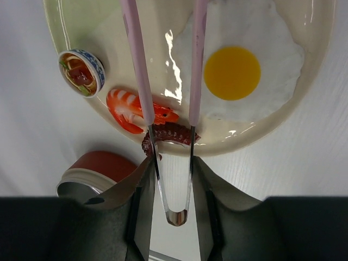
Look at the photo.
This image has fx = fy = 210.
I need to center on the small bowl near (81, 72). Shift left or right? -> Going by the photo, left.
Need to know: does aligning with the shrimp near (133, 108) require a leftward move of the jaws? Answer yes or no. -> yes
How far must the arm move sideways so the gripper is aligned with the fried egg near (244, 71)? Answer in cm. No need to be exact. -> 5 cm right, roughly.
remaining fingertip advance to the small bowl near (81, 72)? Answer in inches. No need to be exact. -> It's 3 in.
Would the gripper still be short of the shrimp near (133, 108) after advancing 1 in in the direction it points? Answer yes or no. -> yes
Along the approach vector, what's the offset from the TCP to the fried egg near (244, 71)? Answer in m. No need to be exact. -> 0.04 m forward.
